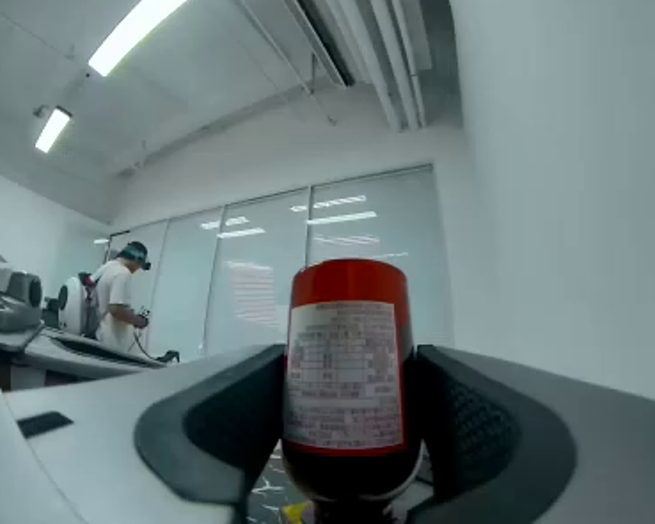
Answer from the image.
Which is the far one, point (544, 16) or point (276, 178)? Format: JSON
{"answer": "point (276, 178)"}
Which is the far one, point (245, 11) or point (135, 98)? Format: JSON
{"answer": "point (135, 98)"}
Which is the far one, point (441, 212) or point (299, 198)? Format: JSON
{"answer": "point (299, 198)"}
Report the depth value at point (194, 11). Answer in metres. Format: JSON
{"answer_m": 1.63}
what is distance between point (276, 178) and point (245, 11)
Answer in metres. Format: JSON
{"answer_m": 1.57}
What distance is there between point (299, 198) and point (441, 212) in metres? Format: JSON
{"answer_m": 1.29}
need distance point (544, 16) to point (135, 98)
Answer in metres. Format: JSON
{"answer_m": 3.93}
